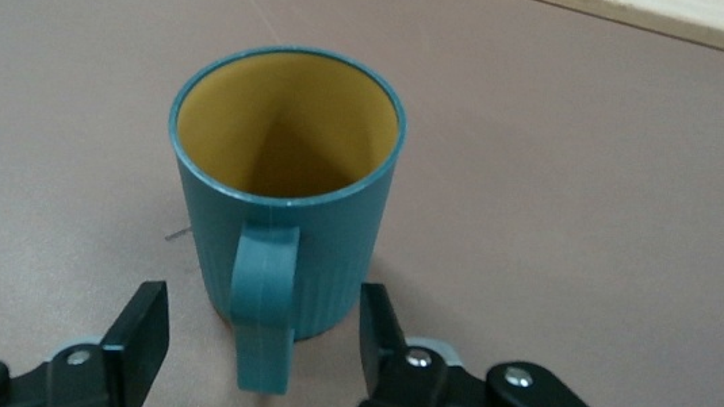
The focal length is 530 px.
**Determine whether the cup is narrower than 0.033 metres. (yes/no)**
No

**What would a ruler say the cup is, lengthwise? Report lengths in metres. Leave out the unit.**
0.118

**The cup — depth? Report lengths in metres. Leave out the unit.**
0.240

